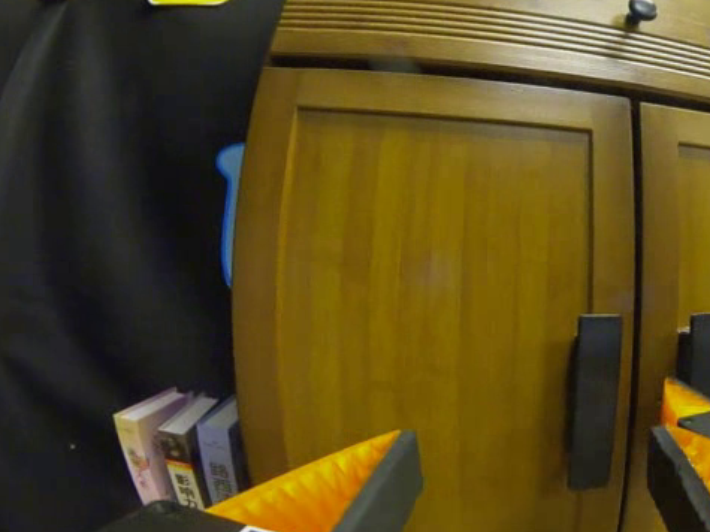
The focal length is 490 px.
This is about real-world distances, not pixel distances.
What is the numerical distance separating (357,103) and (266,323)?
17.9cm

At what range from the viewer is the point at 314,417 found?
324mm

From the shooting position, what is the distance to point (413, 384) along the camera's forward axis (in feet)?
1.042

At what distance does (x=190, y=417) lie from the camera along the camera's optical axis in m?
0.495

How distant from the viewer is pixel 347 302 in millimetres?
321

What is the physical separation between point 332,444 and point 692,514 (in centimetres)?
27.3

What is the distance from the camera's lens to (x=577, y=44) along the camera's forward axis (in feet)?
0.977

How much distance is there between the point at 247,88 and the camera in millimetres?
757

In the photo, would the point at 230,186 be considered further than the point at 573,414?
Yes

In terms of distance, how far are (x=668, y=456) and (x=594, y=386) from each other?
17.3cm

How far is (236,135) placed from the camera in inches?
30.08

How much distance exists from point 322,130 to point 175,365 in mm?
627

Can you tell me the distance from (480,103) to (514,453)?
288mm

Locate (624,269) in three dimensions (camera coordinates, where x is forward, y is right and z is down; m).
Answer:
(0.297, 0.186, 0.007)

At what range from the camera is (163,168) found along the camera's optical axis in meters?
0.767

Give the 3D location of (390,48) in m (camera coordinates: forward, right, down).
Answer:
(0.314, 0.016, -0.176)

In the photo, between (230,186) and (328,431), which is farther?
(230,186)

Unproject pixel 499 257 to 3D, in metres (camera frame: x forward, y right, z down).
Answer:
(0.310, 0.097, -0.006)

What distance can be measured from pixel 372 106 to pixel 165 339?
2.106 ft

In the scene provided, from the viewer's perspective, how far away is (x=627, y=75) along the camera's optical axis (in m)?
0.292

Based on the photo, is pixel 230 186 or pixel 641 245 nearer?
pixel 641 245
